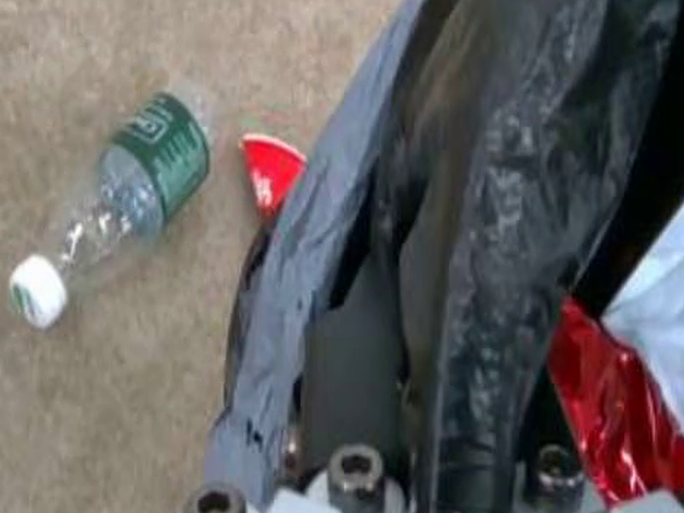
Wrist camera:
Let me check the distance from point (x=200, y=325) to point (x=140, y=335). I need it in meters.
=> 0.046
I'd like the distance from the camera to point (x=85, y=44). I need it in meters.
=> 0.558
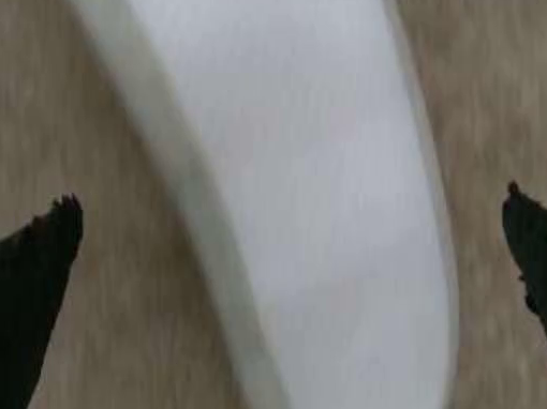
Let me check the distance from point (x=23, y=396) to the flat white slipper seen at (x=275, y=153). I need it in meters.
=> 0.082
I'd like the distance from the camera to point (x=102, y=359). I need it in meters.
=> 0.155
